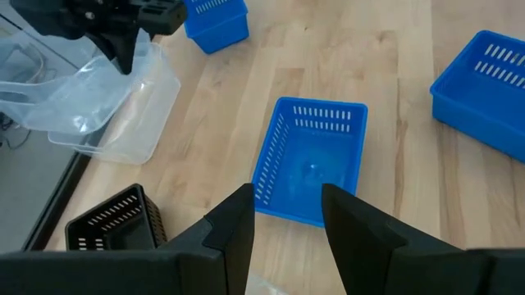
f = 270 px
lateral correction for the blue basket seen at [314, 140] - right by 6 centimeters
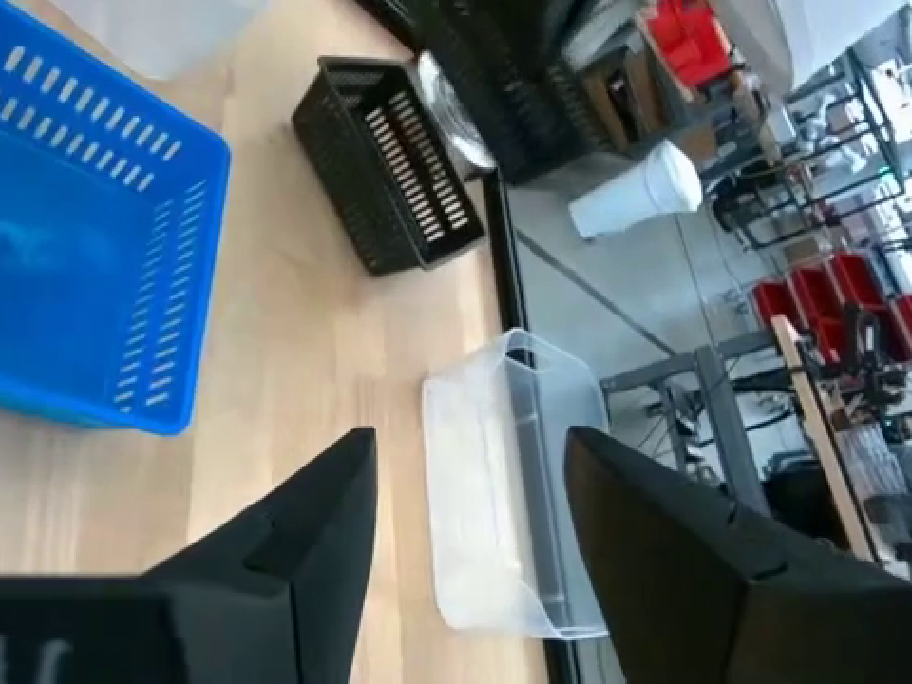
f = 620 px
lateral correction for the blue basket seen at [14, 293] - left by 18 centimeters
